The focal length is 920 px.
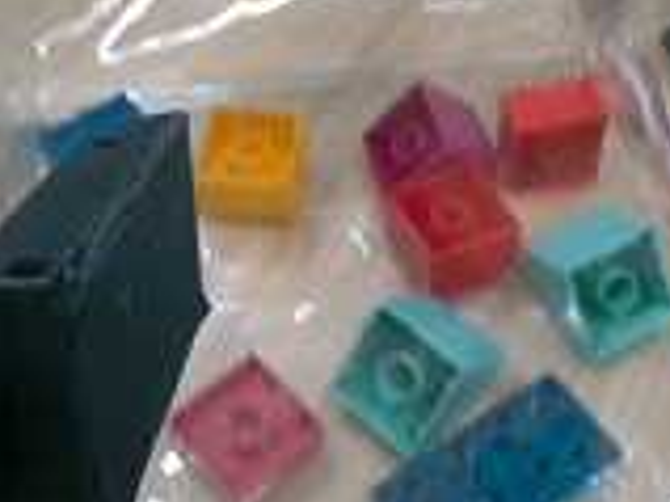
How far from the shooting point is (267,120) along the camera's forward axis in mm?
309

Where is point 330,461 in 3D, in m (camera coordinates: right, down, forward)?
(-0.001, 0.059, 0.260)

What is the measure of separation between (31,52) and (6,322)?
307 mm

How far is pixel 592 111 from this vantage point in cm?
29.1

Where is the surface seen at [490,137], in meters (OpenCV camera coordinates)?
(0.057, -0.042, 0.329)

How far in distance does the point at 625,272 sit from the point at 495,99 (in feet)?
0.34

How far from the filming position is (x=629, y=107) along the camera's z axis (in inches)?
13.00

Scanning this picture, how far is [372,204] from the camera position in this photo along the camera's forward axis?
313 millimetres

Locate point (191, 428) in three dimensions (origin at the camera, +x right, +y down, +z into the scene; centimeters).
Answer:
(-3.8, 4.8, 25.7)

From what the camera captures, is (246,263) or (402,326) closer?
(402,326)

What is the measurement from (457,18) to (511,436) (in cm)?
19.1

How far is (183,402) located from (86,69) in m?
0.16

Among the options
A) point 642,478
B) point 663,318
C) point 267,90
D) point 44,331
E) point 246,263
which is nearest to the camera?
point 44,331

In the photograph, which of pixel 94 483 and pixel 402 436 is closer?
pixel 94 483

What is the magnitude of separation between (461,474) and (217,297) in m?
0.10

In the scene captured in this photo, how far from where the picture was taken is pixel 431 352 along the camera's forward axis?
256 mm

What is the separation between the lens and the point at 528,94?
0.30 m

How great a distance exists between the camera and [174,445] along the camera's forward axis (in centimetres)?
26.4

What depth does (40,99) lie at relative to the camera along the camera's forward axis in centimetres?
34.6

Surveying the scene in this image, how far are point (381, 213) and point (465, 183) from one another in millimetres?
33

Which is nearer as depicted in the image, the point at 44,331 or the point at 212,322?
the point at 44,331

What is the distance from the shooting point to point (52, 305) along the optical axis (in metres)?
0.07

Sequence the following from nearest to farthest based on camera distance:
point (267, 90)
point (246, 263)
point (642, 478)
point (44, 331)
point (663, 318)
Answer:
point (44, 331) → point (642, 478) → point (663, 318) → point (246, 263) → point (267, 90)
